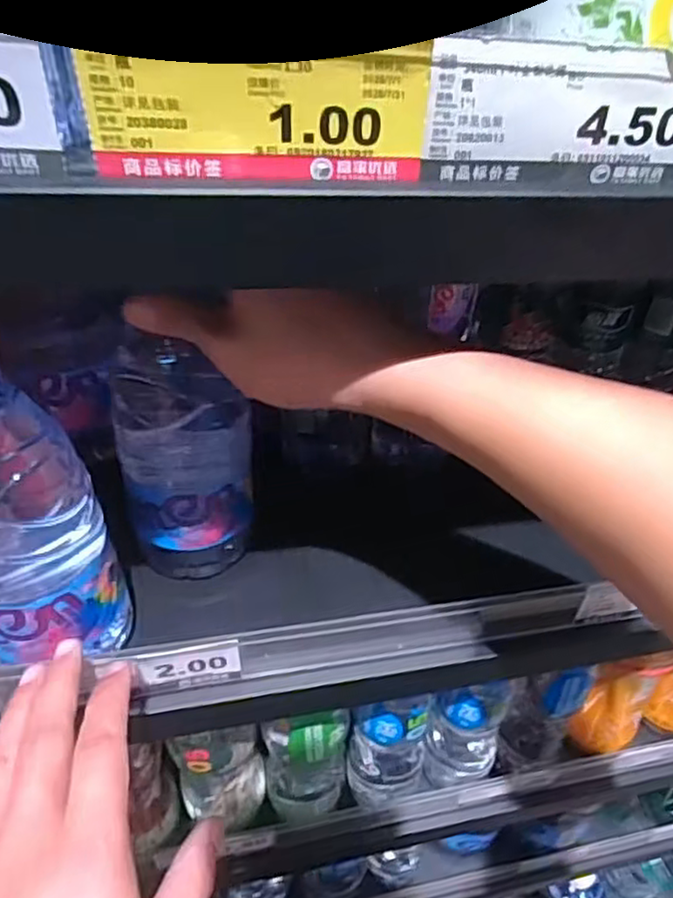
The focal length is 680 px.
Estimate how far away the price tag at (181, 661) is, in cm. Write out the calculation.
Opposite edges: (137, 675), (240, 659)
Real size ≈ 5.5 cm
Size in pixels = sqrt((240 - 137)^2 + (675 - 659)^2) = 104 px
Depth = focal length * real size / size in pixels = 680 * 5.5 / 104 = 36.0 cm
